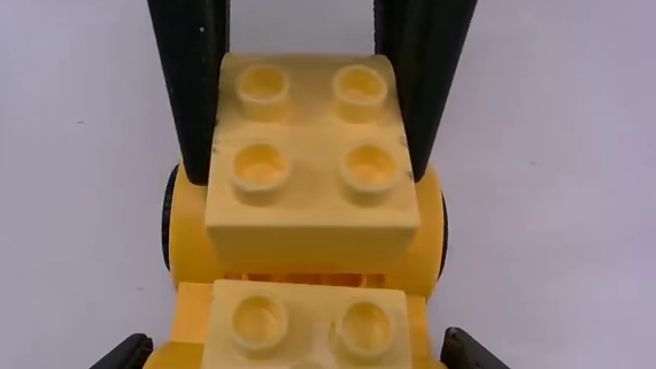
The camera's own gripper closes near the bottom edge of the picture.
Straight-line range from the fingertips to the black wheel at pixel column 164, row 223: 0.039 meters.
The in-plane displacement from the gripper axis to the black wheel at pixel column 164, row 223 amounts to 0.027 meters to the left and 0.025 meters up.
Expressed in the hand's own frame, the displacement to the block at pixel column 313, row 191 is 0.003 meters to the right, 0.043 meters up and 0.007 meters back.
